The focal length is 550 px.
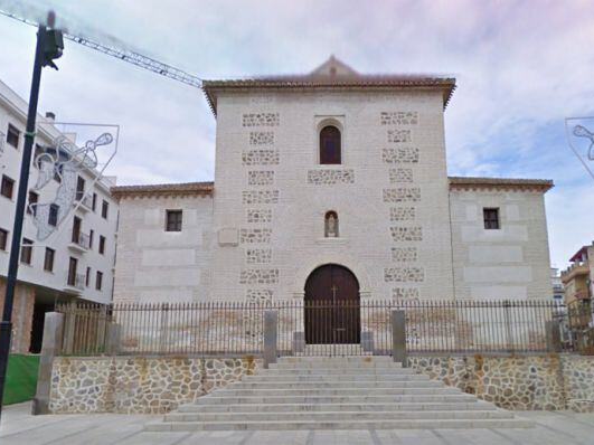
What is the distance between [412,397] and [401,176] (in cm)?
788

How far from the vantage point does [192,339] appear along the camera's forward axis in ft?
49.7

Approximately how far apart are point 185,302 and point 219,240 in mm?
1971

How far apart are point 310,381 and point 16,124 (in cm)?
2047

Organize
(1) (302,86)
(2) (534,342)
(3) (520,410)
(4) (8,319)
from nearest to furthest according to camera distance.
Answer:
(4) (8,319)
(3) (520,410)
(2) (534,342)
(1) (302,86)

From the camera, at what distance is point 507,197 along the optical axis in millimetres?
15665

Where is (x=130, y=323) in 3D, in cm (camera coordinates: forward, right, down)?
(1513, -448, 273)

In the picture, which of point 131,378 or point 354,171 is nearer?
point 131,378

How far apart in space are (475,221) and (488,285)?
1.88m

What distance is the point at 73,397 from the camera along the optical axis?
11.7m

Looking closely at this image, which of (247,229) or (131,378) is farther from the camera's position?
(247,229)

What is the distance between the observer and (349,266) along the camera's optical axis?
50.9 feet

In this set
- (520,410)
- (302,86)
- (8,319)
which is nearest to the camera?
(8,319)

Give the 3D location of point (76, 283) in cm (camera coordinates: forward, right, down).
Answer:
(3001, -1170, 324)

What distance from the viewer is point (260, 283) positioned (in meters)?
15.6

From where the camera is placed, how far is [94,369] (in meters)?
11.9

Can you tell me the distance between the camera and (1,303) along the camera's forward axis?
23837mm

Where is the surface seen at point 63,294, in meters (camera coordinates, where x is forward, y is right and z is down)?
(29.51, -12.19, 3.77)

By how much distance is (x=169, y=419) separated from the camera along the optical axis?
9521mm

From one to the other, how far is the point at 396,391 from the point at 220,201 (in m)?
8.26

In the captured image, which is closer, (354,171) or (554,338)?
(554,338)

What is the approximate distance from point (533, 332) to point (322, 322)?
18.6 feet

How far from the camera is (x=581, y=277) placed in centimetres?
4806
